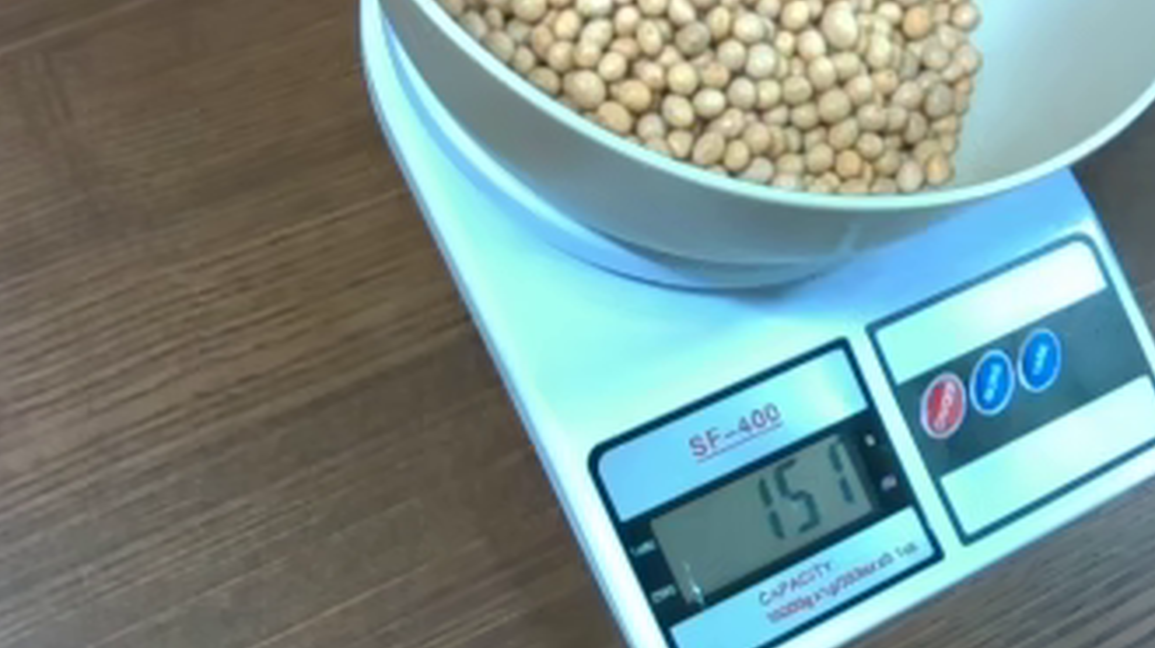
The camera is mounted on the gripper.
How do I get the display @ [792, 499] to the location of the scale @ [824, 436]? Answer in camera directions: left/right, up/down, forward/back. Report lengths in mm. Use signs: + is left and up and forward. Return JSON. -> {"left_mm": -7, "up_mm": 14, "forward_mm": 3}
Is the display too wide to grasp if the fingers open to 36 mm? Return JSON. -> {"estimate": false}
